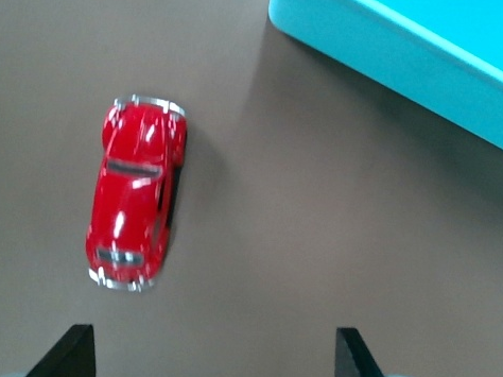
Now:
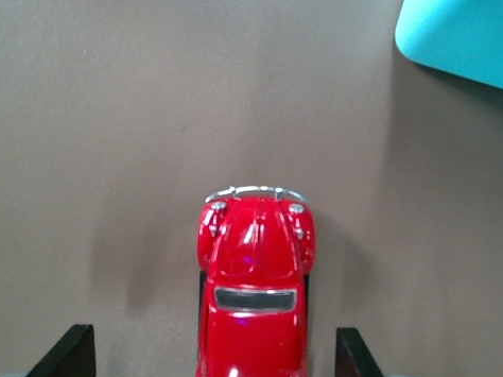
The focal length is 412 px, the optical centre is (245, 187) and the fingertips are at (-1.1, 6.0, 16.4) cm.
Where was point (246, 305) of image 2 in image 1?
[126, 171]
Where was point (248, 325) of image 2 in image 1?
[126, 183]
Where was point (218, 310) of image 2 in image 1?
[107, 174]
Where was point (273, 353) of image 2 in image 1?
[139, 205]
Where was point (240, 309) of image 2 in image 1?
[122, 173]
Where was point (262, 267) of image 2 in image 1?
[142, 149]
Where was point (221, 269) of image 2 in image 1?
[114, 148]
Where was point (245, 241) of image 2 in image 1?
[133, 132]
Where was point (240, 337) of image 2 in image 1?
[119, 191]
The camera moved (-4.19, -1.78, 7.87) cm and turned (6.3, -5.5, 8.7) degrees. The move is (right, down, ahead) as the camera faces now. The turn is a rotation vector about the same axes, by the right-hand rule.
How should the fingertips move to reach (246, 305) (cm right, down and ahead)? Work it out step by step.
Same point in image 1: (126, 171)
Lens distortion: small
Corrected for the turn = (126, 171) rotated by (-6.3, 5.5, -8.7) degrees = (170, 231)
Disparity in x = 170 - 246 = -76 px
Pixels from centre = 170 - 245 = -75 px
Depth = (focal length * move right - pixels from centre * move ahead) / disparity = (412 * (-4.19) - (-75) * 7.87) / (-76) = (-1726.28 - (-590.25)) / (-76) = -1136.03 / (-76) = 14.9 cm
Right of the camera = (x - centre x) * depth / focal length = (246 - 245) * 14.9 / 412 = 0.0 cm
Down from the camera = (y - centre y) * depth / focal length = (305 - 187) * 14.9 / 412 = 4.3 cm
From the fingertips = (right, down, depth) - fingertips = (0.0, 4.3, 14.9) - (-1.1, 6.0, 16.4) = (1.1, -1.7, -1.5) cm
If I closed now, would that point be between the fingertips? no
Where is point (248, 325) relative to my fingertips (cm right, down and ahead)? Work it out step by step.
Same point in image 1: (126, 183)
Lens distortion: small
Corrected for the turn = (126, 183) rotated by (-6.3, 5.5, -8.7) degrees = (171, 243)
Disparity in y = 243 - 325 = -82 px
Pixels from centre = 243 - 187 = 56 px
Depth = (focal length * move down - pixels from centre * move ahead) / disparity = (412 * (-1.78) - 56 * 7.87) / (-82) = (-733.36 - 440.72) / (-82) = -1174.08 / (-82) = 14.3 cm
Right of the camera = (x - centre x) * depth / focal length = (248 - 245) * 14.3 / 412 = 0.1 cm
Down from the camera = (y - centre y) * depth / focal length = (325 - 187) * 14.3 / 412 = 4.8 cm
From the fingertips = (right, down, depth) - fingertips = (0.1, 4.8, 14.3) - (-1.1, 6.0, 16.4) = (1.2, -1.2, -2.1) cm
If I closed now, would that point be between the fingertips? maybe
